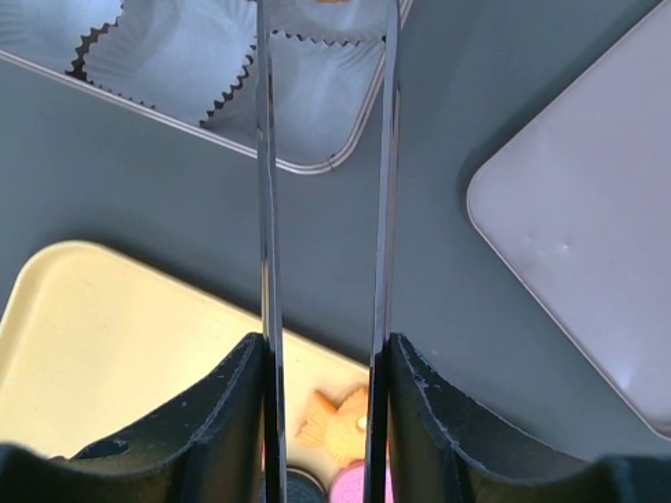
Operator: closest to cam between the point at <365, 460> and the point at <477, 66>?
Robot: The point at <365, 460>, I think.
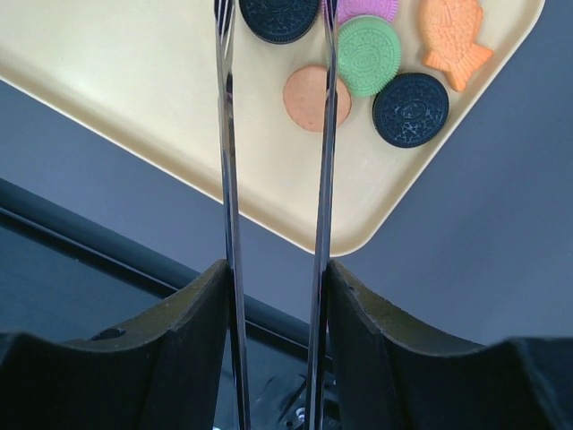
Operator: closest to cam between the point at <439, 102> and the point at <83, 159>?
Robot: The point at <439, 102>, I think.
